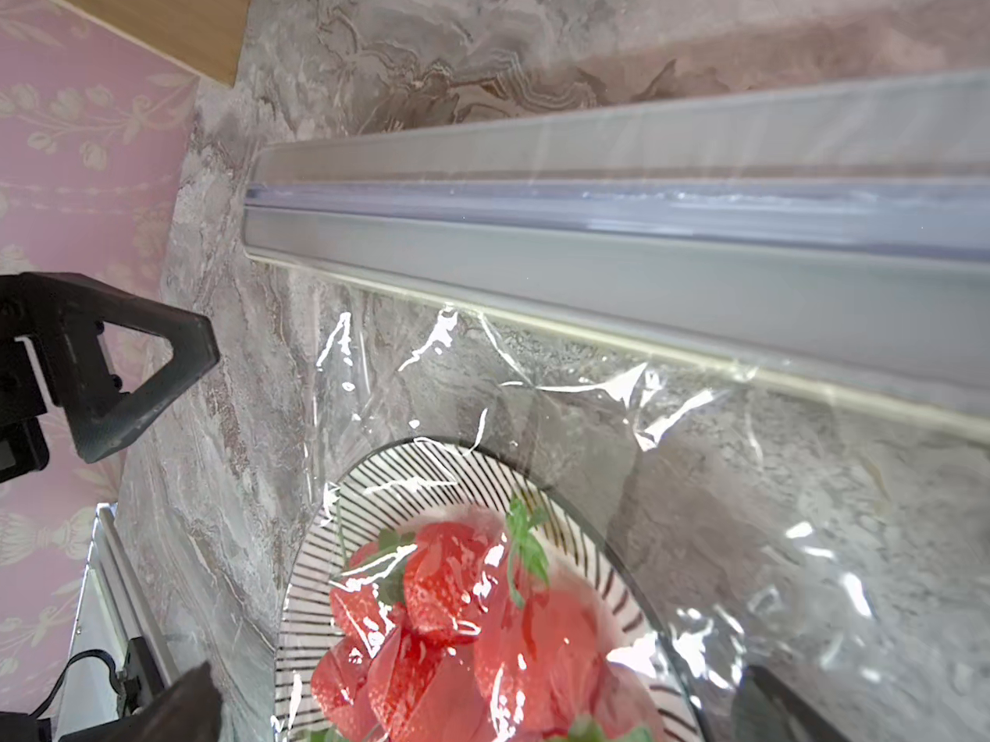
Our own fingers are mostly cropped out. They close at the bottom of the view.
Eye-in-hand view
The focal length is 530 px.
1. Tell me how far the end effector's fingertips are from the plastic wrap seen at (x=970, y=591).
about 116 mm
